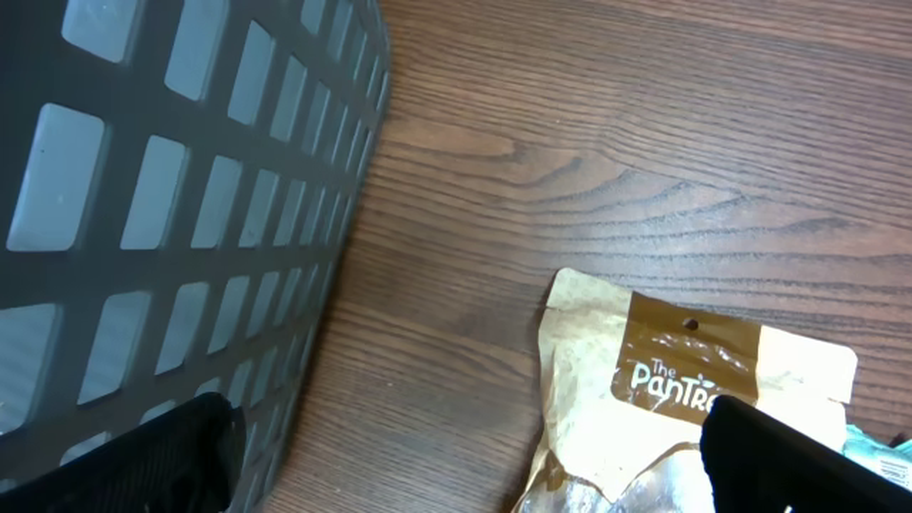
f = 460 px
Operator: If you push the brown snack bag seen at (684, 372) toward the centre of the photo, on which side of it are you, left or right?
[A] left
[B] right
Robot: B
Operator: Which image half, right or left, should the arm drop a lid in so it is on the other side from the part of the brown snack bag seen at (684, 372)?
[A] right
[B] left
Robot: B
